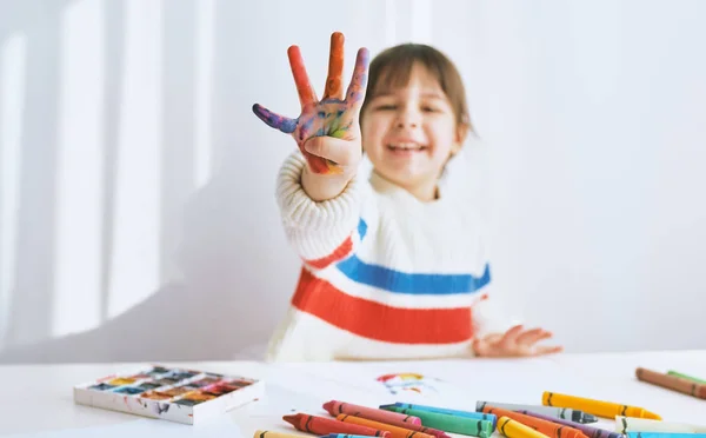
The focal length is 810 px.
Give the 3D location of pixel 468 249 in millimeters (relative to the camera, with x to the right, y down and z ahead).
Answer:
(160, 41, 1115)

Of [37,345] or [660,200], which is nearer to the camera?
[37,345]

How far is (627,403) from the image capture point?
72 cm

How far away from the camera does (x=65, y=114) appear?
3.66 feet

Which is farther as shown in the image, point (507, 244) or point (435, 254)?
point (507, 244)

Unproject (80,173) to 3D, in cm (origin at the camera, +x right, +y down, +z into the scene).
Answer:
(-38, -6, 113)

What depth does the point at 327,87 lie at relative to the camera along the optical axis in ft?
2.36

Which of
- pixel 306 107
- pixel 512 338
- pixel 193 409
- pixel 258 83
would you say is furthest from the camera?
pixel 258 83

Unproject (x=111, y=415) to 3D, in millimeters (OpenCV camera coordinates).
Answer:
(-187, 152, 627)

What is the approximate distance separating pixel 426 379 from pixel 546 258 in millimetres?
595

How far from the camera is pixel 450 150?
1158mm

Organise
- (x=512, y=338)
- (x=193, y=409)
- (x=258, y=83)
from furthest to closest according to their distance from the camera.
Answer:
(x=258, y=83), (x=512, y=338), (x=193, y=409)

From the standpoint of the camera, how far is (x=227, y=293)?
1.21 metres

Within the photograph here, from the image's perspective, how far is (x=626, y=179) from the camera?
134cm

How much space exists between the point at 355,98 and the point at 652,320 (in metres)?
0.89

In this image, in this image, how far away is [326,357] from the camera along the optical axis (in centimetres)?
100

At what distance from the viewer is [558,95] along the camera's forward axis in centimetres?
131

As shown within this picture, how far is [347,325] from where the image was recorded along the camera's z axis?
102 cm

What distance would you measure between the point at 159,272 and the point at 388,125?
15.5 inches

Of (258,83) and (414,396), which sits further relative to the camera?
(258,83)

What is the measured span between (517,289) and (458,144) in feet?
0.94

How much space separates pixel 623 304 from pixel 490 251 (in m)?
0.26

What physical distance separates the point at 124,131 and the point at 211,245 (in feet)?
0.67
